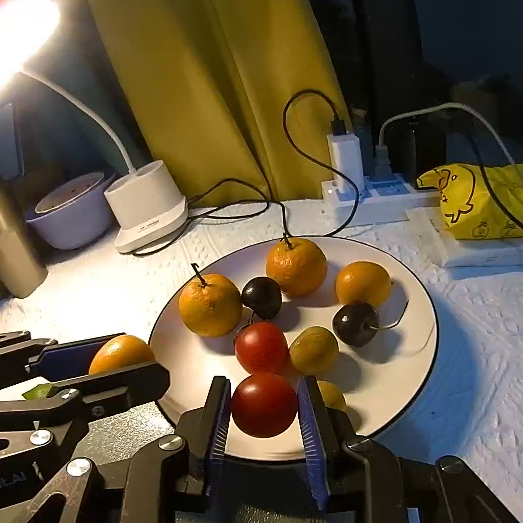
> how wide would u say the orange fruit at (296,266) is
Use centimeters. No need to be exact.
4 centimeters
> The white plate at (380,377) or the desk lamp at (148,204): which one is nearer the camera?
The white plate
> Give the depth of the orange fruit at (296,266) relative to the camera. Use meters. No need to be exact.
0.21 meters
